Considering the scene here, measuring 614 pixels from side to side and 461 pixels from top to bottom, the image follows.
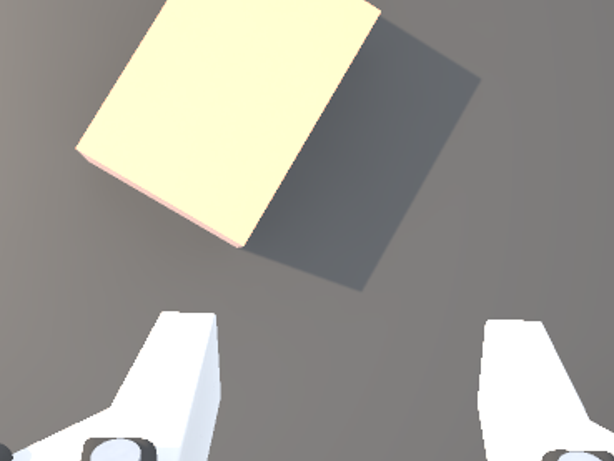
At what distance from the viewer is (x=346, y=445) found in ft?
0.689

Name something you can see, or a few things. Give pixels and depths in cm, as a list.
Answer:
- block (228, 82): 18.4 cm

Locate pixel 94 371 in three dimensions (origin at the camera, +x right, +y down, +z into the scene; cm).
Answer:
(-4.6, 3.1, 20.3)

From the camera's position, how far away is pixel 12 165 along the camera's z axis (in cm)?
20.2

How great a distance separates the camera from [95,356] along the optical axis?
20.3cm

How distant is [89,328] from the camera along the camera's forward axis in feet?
0.667

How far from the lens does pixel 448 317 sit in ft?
0.702

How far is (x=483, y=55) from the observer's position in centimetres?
21.7

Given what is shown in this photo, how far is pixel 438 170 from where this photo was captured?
0.215 metres

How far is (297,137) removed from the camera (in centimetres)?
18.5

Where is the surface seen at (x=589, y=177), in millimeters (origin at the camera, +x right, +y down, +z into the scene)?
(68, -13, 219)
